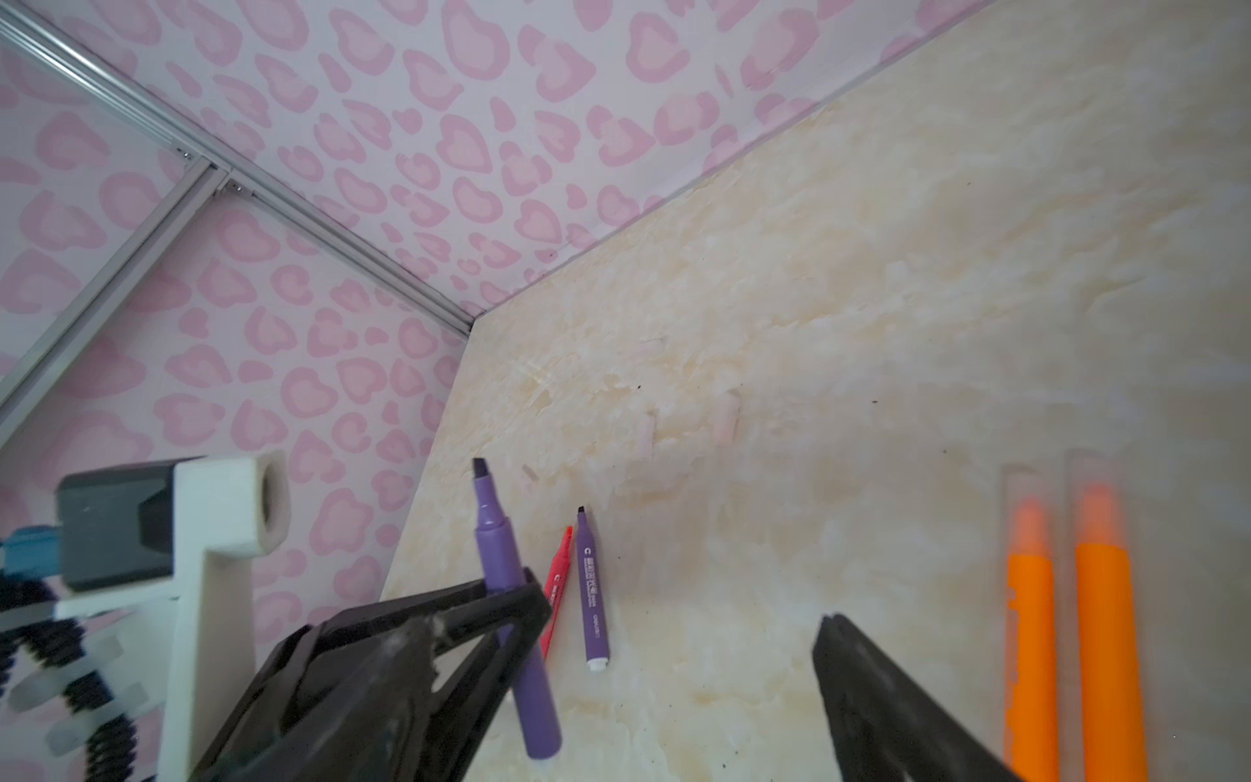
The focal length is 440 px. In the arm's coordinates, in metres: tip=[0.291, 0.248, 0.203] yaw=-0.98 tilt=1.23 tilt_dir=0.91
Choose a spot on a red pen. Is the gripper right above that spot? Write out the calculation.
Red pen: pixel (558, 574)
Going straight down, the gripper lands at: (882, 696)
Offset right in the image ~ -0.225 m
Offset up in the image ~ 0.093 m
Image right, in the arm's axes = (cos(yaw), sin(yaw)) = (cos(-0.98), sin(-0.98)) = (0.557, -0.830)
Image up, in the arm's axes = (-sin(yaw), cos(yaw)) = (0.830, 0.557)
Move = offset right * image right + offset up * image up = -0.225 * (0.557, -0.830) + 0.093 * (0.830, 0.557) = (-0.048, 0.239) m
Goal = tip + move = (0.291, 0.248) + (-0.048, 0.239) = (0.243, 0.487) m
Distance to move = sqrt((-0.048)**2 + 0.239**2) = 0.244 m
Lined up (within 0.02 m)? 0.244 >= 0.02, so no
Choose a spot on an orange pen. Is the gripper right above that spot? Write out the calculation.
Orange pen: pixel (1031, 734)
Going straight down, the gripper lands at: (882, 696)
Offset right in the image ~ 0.053 m
Offset up in the image ~ -0.015 m
Image right, in the arm's axes = (cos(yaw), sin(yaw)) = (cos(-0.98), sin(-0.98)) = (0.557, -0.830)
Image up, in the arm's axes = (-sin(yaw), cos(yaw)) = (0.830, 0.557)
Move = offset right * image right + offset up * image up = 0.053 * (0.557, -0.830) + (-0.015) * (0.830, 0.557) = (0.017, -0.052) m
Goal = tip + move = (0.291, 0.248) + (0.017, -0.052) = (0.308, 0.196) m
Distance to move = sqrt(0.017**2 + (-0.052)**2) = 0.055 m
Lined up (within 0.02 m)? 0.055 >= 0.02, so no
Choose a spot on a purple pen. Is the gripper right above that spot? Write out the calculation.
Purple pen: pixel (584, 539)
Going straight down, the gripper lands at: (882, 696)
Offset right in the image ~ -0.195 m
Offset up in the image ~ 0.114 m
Image right, in the arm's axes = (cos(yaw), sin(yaw)) = (cos(-0.98), sin(-0.98)) = (0.557, -0.830)
Image up, in the arm's axes = (-sin(yaw), cos(yaw)) = (0.830, 0.557)
Move = offset right * image right + offset up * image up = -0.195 * (0.557, -0.830) + 0.114 * (0.830, 0.557) = (-0.014, 0.225) m
Goal = tip + move = (0.291, 0.248) + (-0.014, 0.225) = (0.277, 0.473) m
Distance to move = sqrt((-0.014)**2 + 0.225**2) = 0.225 m
Lined up (within 0.02 m)? 0.225 >= 0.02, so no
